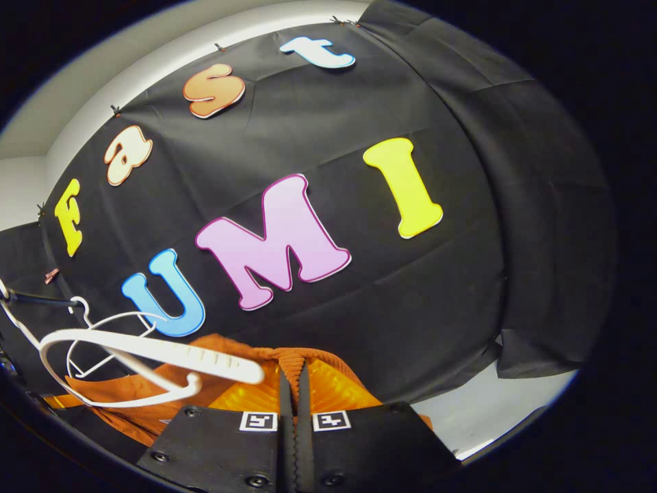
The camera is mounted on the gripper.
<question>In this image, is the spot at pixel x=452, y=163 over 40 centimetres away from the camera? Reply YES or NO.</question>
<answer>YES</answer>
